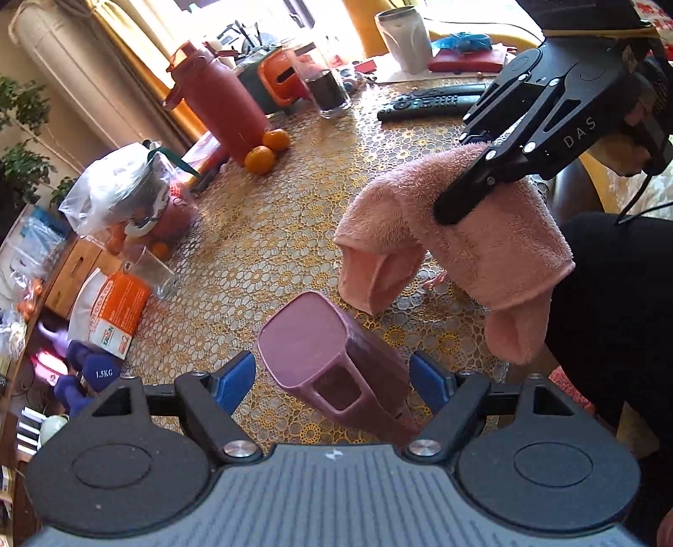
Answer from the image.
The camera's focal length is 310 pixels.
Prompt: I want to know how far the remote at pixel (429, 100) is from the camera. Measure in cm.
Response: Close to 40.1 cm.

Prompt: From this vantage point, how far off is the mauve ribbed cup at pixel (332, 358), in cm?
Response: 13.9 cm, roughly.

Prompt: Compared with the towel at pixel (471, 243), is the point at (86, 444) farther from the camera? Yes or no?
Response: No

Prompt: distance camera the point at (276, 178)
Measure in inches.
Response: Depth: 19.1 in.

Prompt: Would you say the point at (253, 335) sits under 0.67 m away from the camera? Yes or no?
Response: Yes

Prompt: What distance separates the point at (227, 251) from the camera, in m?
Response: Close to 0.432 m.

